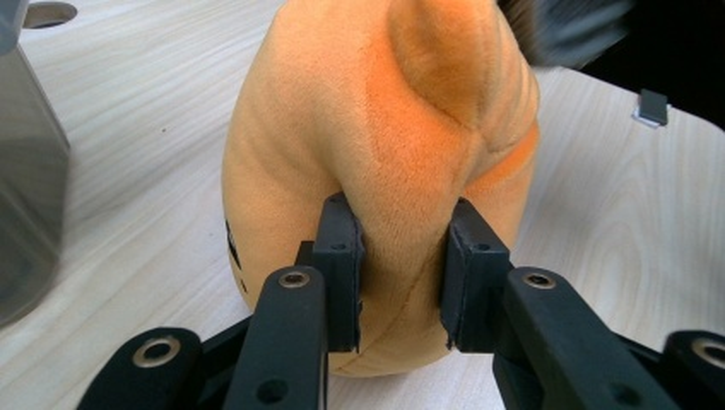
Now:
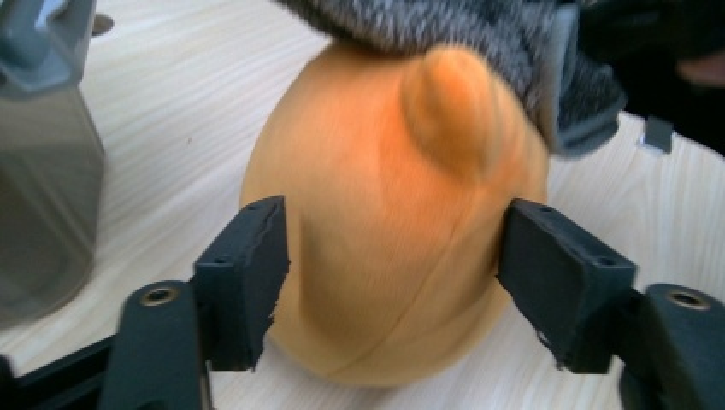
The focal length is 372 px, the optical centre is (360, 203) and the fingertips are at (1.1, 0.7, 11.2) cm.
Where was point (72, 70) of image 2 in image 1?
[2, 32]
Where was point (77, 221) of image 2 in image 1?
[39, 221]
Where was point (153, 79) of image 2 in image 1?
[122, 68]
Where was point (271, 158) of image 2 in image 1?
[251, 121]
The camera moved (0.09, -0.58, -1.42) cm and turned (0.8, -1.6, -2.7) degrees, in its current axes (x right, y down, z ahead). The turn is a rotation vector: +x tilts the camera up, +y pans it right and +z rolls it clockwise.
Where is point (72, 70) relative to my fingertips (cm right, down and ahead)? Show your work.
Match in image 1: (2, 32)
Lens distortion: small
Corrected for the turn = (2, 32) rotated by (-0.8, 1.6, 2.7) degrees = (32, 27)
Parallax in y = 27 - 70 = -43 px
Pixels from centre = 27 - 203 = -176 px
Depth = (focal length * move down - pixels from centre * move ahead) / parallax = (372 * (-0.58) - (-176) * (-1.42)) / (-43) = (-215.76 - 249.92) / (-43) = -465.68 / (-43) = 10.8 cm
Right of the camera = (x - centre x) * depth / focal length = (72 - 360) * 10.8 / 372 = -8.4 cm
Down from the camera = (y - centre y) * depth / focal length = (70 - 203) * 10.8 / 372 = -3.9 cm
Offset = (right, down, depth) - fingertips = (-8.4, -3.9, 10.8) - (1.1, 0.7, 11.2) = (-9.5, -4.6, -0.4) cm
Is that point where the fingertips would close? no
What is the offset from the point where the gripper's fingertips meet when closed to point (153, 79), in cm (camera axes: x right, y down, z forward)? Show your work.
Match in image 1: (122, 68)
Lens distortion: small, but the parallax is too slight for a reliable depth
Estimated depth: about 29.0 cm
Right of the camera: about -16.4 cm
Down from the camera: about -9.8 cm
Offset = (right, down, depth) - fingertips = (-16.4, -9.8, 29.0) - (1.1, 0.7, 11.2) = (-17.5, -10.5, 17.8) cm
Is that point where the fingertips would close? no
